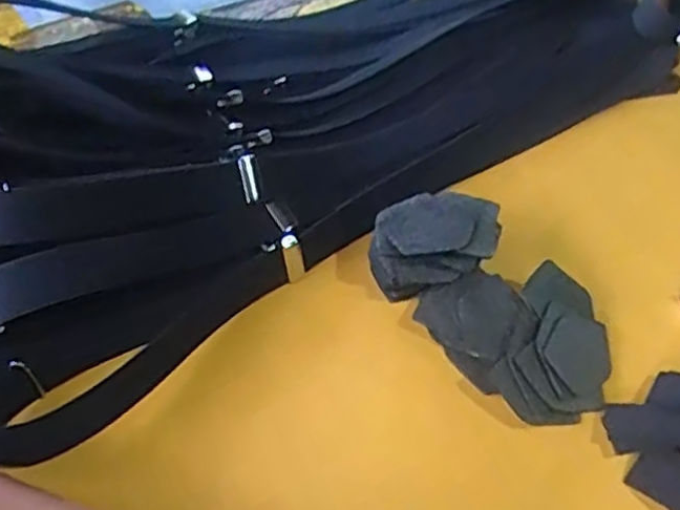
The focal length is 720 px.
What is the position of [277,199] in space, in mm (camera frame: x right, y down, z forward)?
(-36, -32, 417)

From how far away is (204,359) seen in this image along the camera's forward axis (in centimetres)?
36.4

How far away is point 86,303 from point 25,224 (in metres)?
0.04

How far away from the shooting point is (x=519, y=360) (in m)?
0.36

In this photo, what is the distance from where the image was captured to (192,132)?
431mm

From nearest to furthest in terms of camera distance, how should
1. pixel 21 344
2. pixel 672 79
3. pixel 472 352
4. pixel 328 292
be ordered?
pixel 21 344 → pixel 472 352 → pixel 328 292 → pixel 672 79

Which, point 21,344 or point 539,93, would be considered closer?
point 21,344

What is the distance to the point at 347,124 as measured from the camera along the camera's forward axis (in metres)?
0.47

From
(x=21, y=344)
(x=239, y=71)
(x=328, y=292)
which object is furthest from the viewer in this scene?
(x=239, y=71)

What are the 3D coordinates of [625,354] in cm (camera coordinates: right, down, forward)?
(15.5, 5.4, 39.0)

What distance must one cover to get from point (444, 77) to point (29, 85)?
0.28 metres

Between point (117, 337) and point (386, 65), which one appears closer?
point (117, 337)

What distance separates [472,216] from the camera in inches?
15.49

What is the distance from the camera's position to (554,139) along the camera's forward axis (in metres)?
0.51

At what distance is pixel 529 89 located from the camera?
1.715ft

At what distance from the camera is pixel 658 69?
0.58 m

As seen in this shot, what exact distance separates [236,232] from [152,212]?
0.05 m

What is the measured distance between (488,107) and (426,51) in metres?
0.07

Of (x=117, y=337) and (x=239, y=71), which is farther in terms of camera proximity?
(x=239, y=71)

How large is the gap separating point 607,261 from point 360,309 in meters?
0.15

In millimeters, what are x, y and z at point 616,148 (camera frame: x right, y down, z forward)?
(195, -75, 506)

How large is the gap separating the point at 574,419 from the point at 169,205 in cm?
23.4

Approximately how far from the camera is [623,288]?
1.385ft
